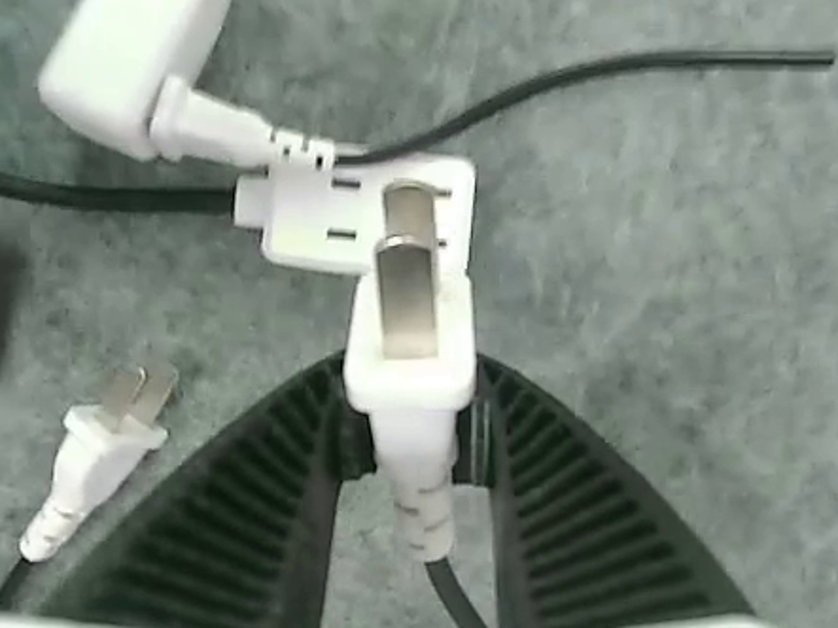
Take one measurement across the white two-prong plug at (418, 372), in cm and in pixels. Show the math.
Actual size ≈ 1.6 cm
Edges: (344, 367), (473, 376)
Size in pixels = √((473 − 344)² + (376 − 367)²) = 129 px
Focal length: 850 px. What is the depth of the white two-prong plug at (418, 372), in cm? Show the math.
Depth = focal length × actual size ÷ size in pixels = 850 × 1.6 ÷ 129 = 10.5 cm
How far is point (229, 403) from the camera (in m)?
0.21
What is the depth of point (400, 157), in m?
0.20
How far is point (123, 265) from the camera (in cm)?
20.6
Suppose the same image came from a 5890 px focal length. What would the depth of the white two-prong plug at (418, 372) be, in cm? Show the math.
Depth = focal length × actual size ÷ size in pixels = 5890 × 1.6 ÷ 129 = 73.1 cm
